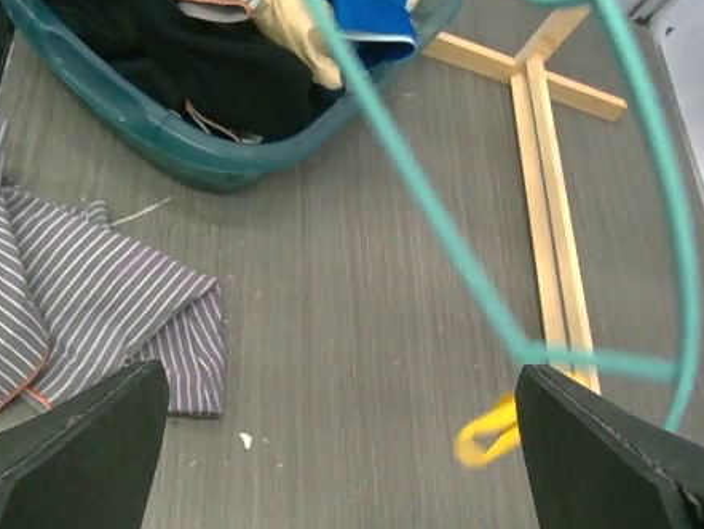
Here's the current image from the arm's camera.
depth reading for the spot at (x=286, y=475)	44.2 cm
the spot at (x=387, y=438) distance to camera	48.3 cm
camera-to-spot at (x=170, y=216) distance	49.7 cm
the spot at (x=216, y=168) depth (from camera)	44.5 cm
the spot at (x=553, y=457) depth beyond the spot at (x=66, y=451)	2.5 cm
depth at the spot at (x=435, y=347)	53.8 cm
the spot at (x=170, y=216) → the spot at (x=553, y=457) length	41.6 cm
